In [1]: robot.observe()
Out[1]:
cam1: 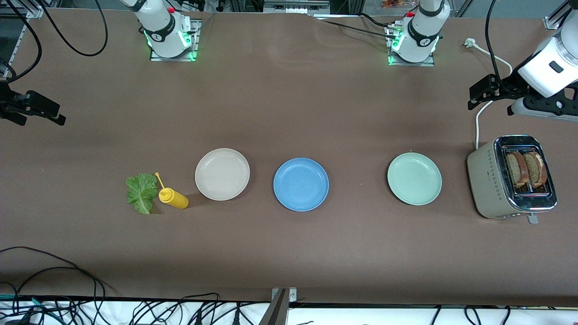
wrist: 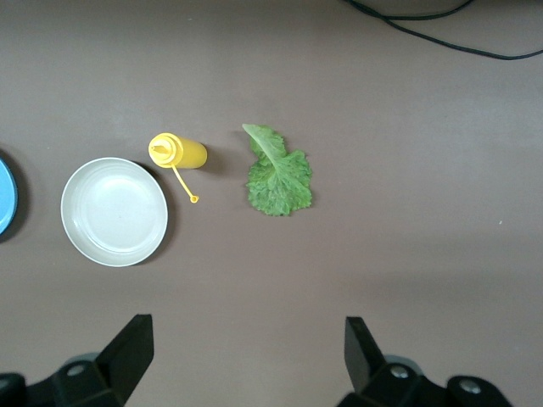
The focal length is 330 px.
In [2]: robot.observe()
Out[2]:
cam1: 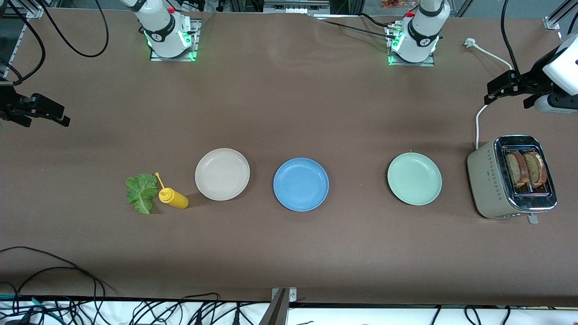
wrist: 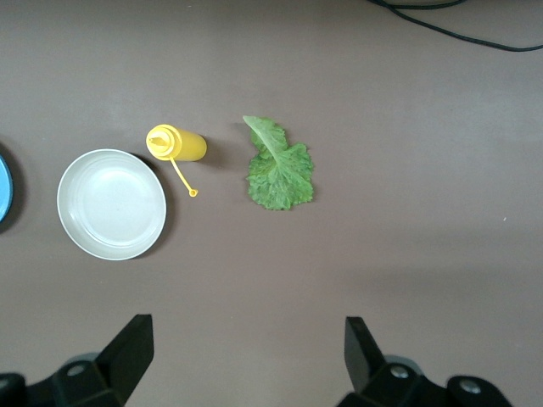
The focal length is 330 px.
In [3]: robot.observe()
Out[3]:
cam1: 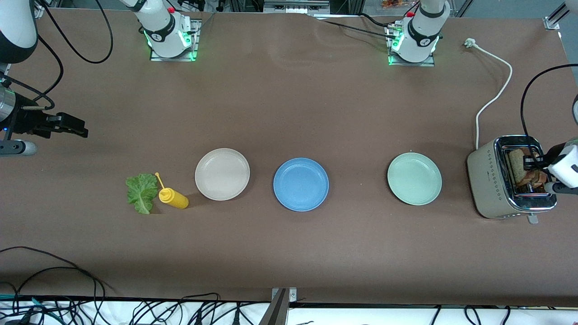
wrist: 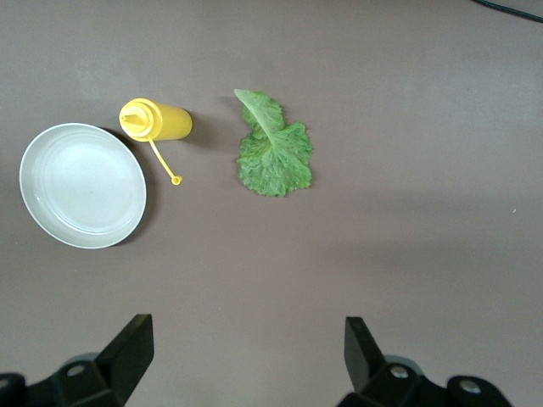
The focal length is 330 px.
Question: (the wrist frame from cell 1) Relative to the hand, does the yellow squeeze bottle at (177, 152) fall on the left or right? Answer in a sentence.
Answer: The yellow squeeze bottle at (177, 152) lies to the gripper's left.

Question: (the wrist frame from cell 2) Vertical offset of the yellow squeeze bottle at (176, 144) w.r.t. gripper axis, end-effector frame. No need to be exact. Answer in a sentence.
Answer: On the wrist cam picture, the yellow squeeze bottle at (176, 144) is away from where the fingers aim, vertically, by 0.11 m up.

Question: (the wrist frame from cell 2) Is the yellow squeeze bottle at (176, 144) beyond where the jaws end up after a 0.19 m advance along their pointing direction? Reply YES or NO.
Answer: YES

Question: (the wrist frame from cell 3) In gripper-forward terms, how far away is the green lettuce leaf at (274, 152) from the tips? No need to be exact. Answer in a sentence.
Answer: The approach depth from the fingertips to the green lettuce leaf at (274, 152) is about 0.34 m.

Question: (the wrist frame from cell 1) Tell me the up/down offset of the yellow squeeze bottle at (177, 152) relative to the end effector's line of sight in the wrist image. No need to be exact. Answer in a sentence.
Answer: According to the wrist camera, the yellow squeeze bottle at (177, 152) sits relative to the claw's center line at 0.10 m up.

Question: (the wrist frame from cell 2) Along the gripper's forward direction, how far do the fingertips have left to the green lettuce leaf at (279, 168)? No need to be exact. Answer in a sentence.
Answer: Along the gripper's pointing direction, the green lettuce leaf at (279, 168) lies ahead of the fingertips by 0.39 m.

